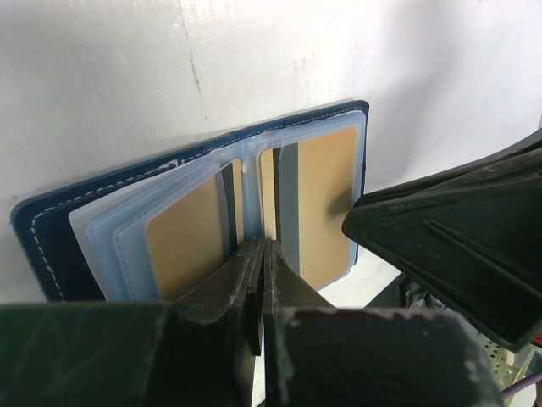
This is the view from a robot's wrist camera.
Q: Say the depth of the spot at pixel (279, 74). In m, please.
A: Measured from the camera, the spot at pixel (279, 74) is 0.14 m away.
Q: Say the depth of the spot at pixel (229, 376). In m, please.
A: Measured from the camera, the spot at pixel (229, 376) is 0.06 m away.
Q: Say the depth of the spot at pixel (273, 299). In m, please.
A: Measured from the camera, the spot at pixel (273, 299) is 0.08 m away.
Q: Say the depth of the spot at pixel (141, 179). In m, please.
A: Measured from the camera, the spot at pixel (141, 179) is 0.11 m away.
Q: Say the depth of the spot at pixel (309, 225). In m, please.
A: Measured from the camera, the spot at pixel (309, 225) is 0.16 m away.
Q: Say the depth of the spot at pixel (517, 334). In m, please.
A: Measured from the camera, the spot at pixel (517, 334) is 0.12 m away.
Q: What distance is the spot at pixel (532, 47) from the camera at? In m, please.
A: The depth of the spot at pixel (532, 47) is 0.33 m.
